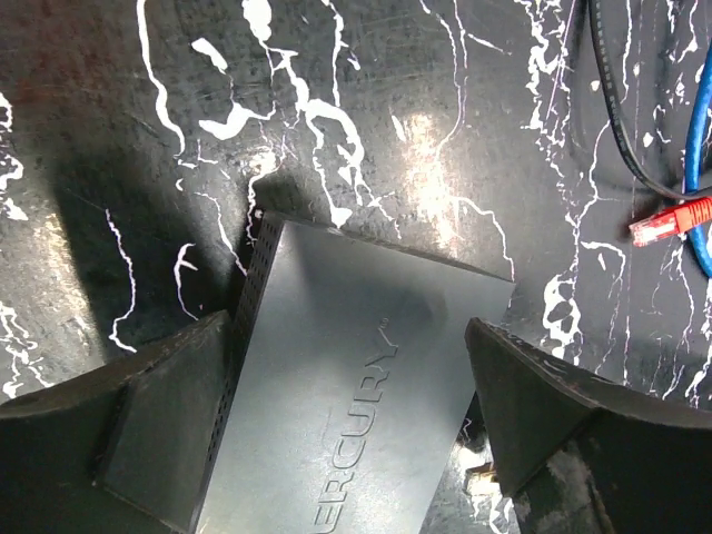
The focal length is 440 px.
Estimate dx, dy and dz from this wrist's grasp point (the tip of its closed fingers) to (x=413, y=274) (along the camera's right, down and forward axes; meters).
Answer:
(0.021, -0.018, 0.003)

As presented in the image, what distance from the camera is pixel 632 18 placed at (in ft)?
0.632

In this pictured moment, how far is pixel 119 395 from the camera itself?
77 mm

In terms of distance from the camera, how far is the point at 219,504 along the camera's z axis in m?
0.146

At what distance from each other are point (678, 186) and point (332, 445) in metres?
0.229

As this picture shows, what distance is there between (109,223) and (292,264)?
0.191 ft

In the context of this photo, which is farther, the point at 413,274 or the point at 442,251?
the point at 442,251

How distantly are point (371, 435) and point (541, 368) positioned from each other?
0.087 m

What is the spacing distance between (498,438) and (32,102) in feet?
0.520

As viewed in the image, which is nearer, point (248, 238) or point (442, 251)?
point (248, 238)

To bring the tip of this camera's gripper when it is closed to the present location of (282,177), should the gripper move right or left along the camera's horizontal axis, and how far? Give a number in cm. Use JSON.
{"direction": "left", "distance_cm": 2.4}

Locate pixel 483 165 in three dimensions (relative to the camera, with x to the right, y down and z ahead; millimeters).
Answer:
(53, -45, 182)

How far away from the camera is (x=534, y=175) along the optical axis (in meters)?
0.194

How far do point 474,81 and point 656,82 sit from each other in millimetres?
109

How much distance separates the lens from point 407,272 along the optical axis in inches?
5.93

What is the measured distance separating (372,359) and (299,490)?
5.5cm

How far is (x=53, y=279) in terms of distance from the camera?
131 mm

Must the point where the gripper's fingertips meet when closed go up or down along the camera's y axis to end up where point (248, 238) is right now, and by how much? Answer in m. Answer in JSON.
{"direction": "up", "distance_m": 0.031}

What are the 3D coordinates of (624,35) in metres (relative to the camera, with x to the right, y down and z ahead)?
(0.120, -0.107, 0.193)

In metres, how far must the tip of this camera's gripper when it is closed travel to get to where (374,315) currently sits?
0.009

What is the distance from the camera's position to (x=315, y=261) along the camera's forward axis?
0.447ft

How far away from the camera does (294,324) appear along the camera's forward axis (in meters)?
0.139

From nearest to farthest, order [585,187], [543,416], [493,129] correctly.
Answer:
[543,416], [493,129], [585,187]

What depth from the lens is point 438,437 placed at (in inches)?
7.07

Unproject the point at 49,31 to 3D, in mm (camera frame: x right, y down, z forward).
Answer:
(-83, -64, 116)

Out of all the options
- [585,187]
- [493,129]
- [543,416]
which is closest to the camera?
[543,416]

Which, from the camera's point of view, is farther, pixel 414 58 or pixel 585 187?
pixel 585 187
